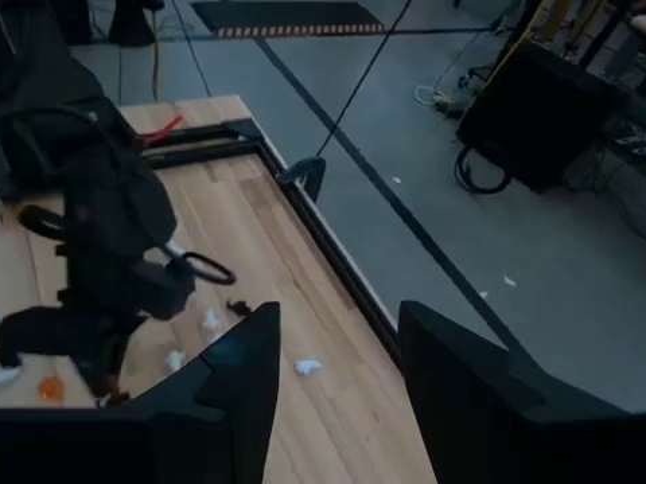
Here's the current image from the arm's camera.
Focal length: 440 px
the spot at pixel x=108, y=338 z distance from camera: 14.2 inches
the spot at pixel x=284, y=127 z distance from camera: 93.2 inches
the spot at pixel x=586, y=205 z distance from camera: 101.3 inches
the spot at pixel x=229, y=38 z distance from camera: 112.8 inches
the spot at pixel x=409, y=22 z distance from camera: 147.4 inches
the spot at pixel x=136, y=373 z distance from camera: 19.6 inches
